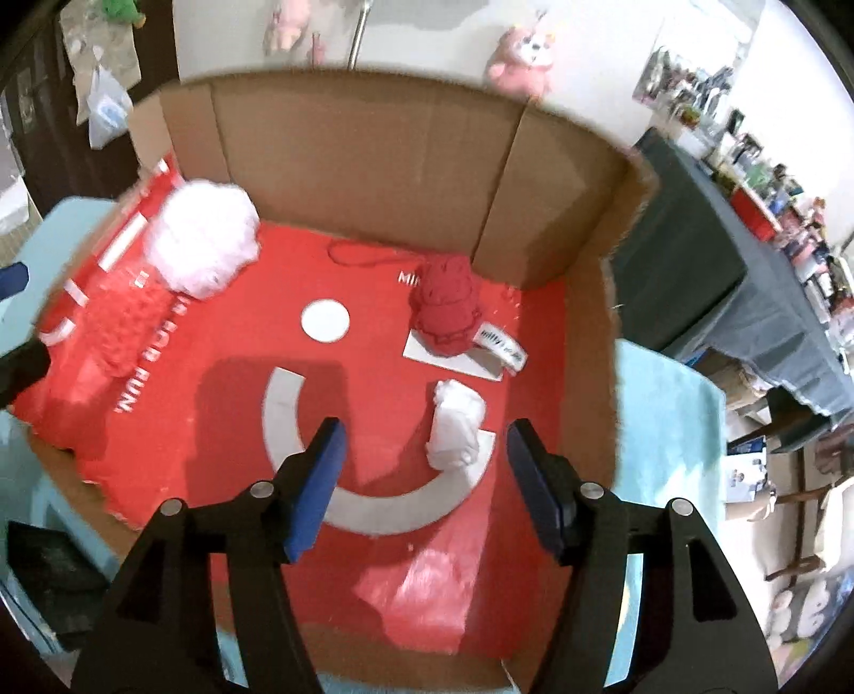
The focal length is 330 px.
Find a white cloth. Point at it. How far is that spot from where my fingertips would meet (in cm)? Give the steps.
Where the fingertips would meet: at (426, 431), depth ≈ 12.9 cm
White cloth: at (460, 410), depth ≈ 17.2 cm
Ahead = object depth - fingertip depth = 17.2 - 12.9 = 4.3 cm
Right of the fingertips ≈ 1.8 cm
Down from the fingertips ≈ 0.0 cm
Distance = √(ahead² + right² + down²) = √(4.3² + 1.8² + 0.0²) = 4.7 cm
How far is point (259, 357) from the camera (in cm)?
18.7
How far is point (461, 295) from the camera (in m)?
0.195
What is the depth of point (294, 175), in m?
0.204
